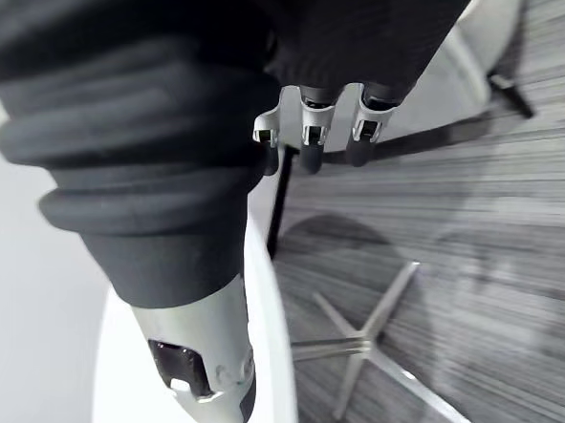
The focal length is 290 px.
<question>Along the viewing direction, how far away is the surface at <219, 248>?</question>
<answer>Close to 6.4 centimeters.</answer>
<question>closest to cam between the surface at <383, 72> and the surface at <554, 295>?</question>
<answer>The surface at <383, 72> is closer to the camera.</answer>
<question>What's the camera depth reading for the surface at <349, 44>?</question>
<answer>Close to 6.2 centimeters.</answer>
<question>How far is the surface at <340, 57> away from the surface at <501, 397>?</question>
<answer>They're about 63.4 centimeters apart.</answer>
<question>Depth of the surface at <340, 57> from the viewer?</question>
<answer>Its depth is about 6.7 centimeters.</answer>
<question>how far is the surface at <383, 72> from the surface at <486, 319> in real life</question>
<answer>Roughly 59.2 centimeters.</answer>
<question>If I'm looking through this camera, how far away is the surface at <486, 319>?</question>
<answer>Around 50.8 centimeters.</answer>
